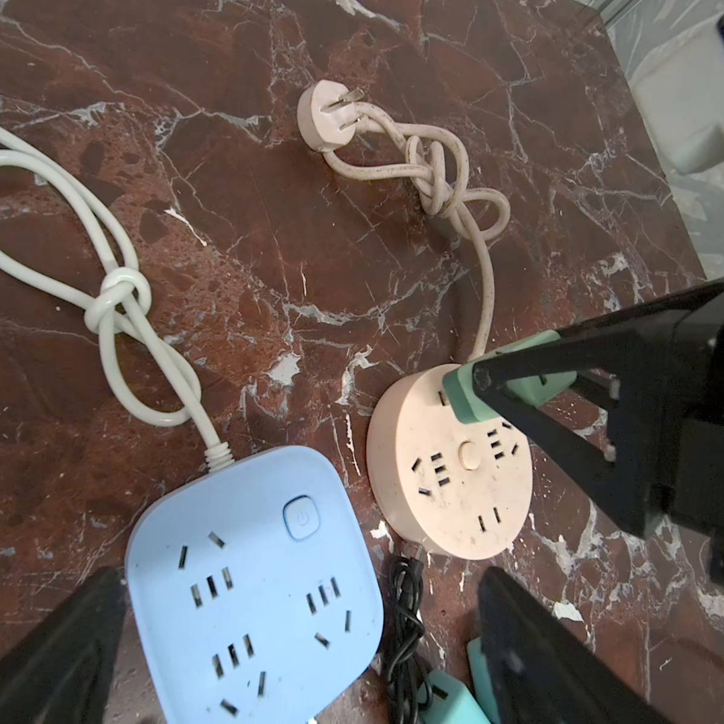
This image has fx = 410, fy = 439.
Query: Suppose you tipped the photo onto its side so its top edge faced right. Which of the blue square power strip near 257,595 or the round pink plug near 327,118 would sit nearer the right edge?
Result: the round pink plug
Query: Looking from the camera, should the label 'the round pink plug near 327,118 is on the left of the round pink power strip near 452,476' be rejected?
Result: no
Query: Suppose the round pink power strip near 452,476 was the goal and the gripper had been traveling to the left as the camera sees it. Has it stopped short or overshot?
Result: overshot
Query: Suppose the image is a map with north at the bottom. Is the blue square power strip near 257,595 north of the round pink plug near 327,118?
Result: yes
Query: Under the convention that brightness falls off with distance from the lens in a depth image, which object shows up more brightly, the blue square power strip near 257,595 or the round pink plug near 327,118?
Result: the blue square power strip
